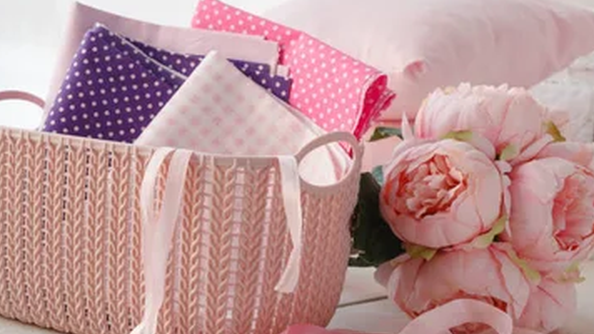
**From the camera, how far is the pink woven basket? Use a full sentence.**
From the viewpoint of this photo, the pink woven basket is 145 cm away.

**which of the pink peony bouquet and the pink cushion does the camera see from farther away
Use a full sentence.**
From the camera's viewpoint, the farther of the pink peony bouquet and the pink cushion is the pink cushion.

